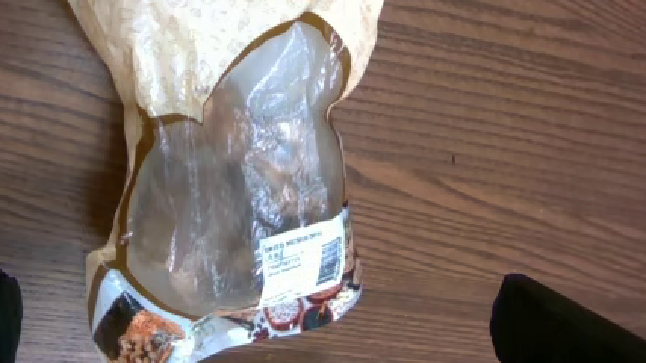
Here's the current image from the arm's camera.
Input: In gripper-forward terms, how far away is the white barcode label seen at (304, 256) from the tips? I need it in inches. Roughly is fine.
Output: 4 inches
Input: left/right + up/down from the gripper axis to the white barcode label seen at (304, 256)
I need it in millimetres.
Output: right 24 millimetres, then down 77 millimetres
